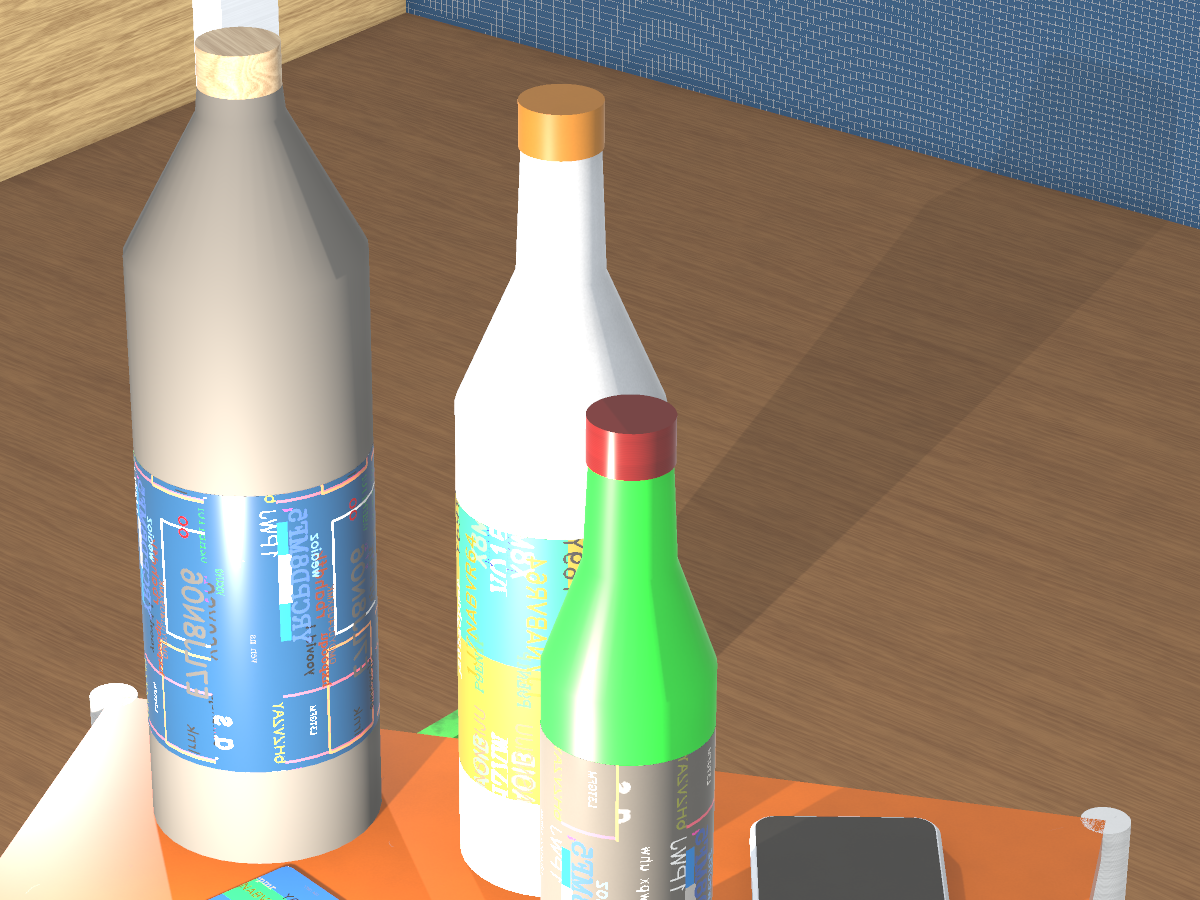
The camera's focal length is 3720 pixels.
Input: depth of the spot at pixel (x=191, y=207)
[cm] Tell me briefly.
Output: Somewhere near 130 cm.
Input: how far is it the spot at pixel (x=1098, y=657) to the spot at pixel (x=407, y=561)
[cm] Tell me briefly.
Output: Roughly 78 cm in a straight line.
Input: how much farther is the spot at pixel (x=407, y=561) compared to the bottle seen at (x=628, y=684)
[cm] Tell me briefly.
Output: Roughly 294 cm farther from the camera.
